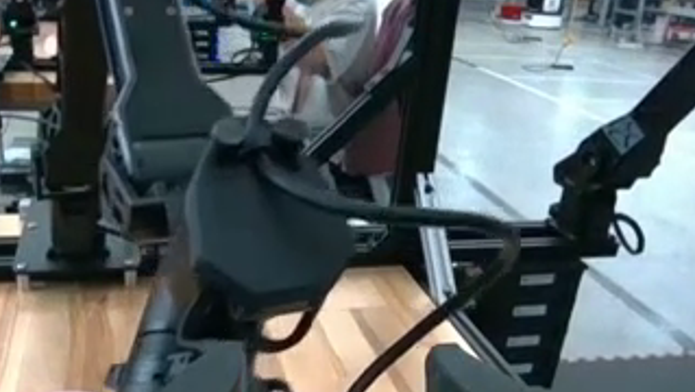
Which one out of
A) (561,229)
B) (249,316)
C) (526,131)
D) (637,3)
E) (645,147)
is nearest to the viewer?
(249,316)

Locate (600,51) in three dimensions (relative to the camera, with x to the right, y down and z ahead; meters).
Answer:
(1.871, -1.068, 5.575)

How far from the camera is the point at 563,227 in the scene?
36.58 inches

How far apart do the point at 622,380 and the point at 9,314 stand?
2.17m

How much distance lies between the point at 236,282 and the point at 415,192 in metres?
0.55

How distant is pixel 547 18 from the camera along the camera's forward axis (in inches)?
216.88

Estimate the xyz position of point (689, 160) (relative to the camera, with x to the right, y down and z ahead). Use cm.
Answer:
(222.8, -22.2, 487.6)

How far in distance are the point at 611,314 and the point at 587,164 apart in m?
2.08

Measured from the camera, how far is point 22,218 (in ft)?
2.63

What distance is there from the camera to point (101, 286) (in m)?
0.72

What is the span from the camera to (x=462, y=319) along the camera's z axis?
724 millimetres

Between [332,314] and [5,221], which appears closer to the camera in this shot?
[332,314]

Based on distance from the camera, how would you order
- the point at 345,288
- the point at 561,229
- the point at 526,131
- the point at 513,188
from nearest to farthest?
the point at 345,288
the point at 561,229
the point at 513,188
the point at 526,131

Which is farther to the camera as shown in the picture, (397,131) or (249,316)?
(397,131)

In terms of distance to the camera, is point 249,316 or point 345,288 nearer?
point 249,316

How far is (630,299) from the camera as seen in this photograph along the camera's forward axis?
9.572ft

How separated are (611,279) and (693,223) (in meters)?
1.06

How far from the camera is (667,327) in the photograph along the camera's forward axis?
8.892 feet

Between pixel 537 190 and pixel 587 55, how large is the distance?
2.39 metres

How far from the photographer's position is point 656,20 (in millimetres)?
5573

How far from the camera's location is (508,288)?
890 millimetres

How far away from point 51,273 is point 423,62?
1.444 ft

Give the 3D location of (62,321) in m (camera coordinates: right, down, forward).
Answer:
(-0.272, 0.119, 0.642)
